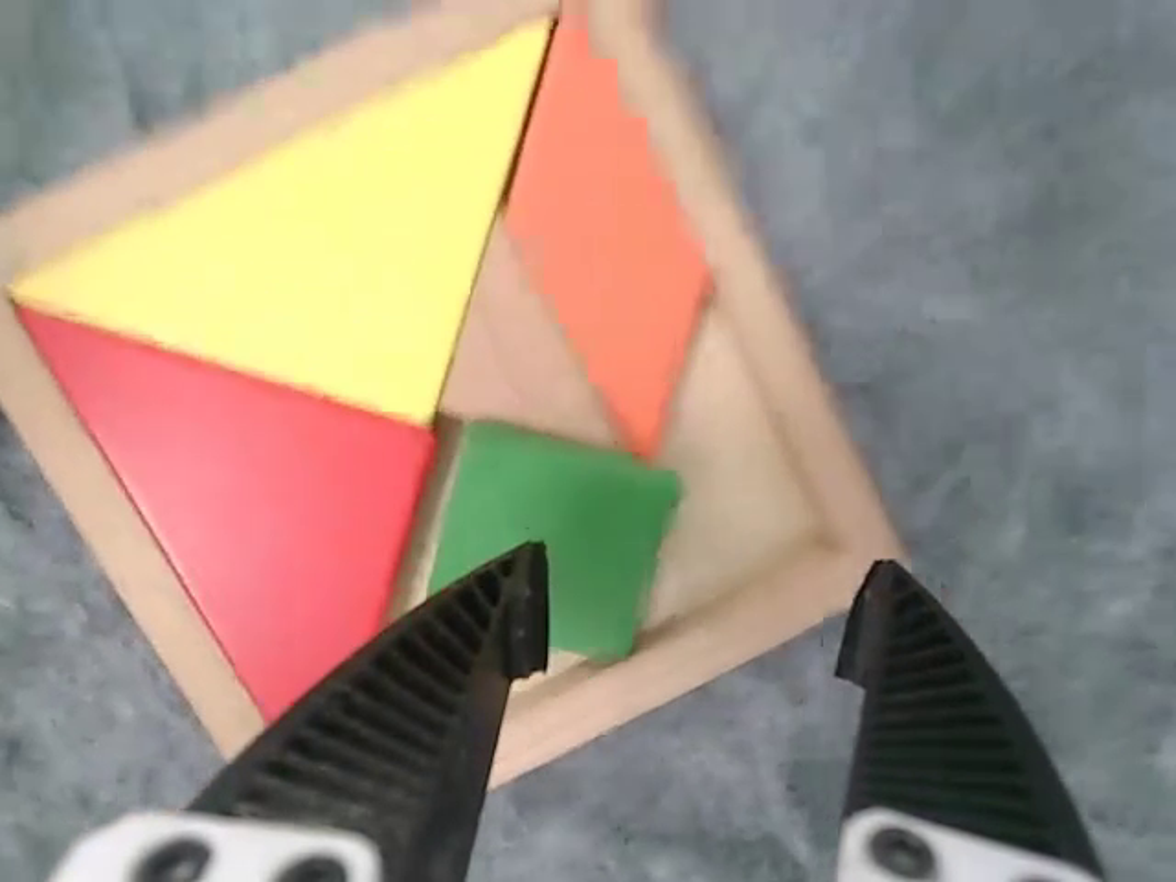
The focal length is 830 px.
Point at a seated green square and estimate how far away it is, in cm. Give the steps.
Pixel: (552, 524)
Endpoints: (440, 506), (652, 574)
Size in pixels = sqrt((652 - 440)^2 + (574 - 506)^2) = 223 px
Actual size: about 3.9 cm
Depth = focal length * actual size / size in pixels = 830 * 3.9 / 223 = 14.5 cm
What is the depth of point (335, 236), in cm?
13.3
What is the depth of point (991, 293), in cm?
15.0
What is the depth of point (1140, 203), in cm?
15.1
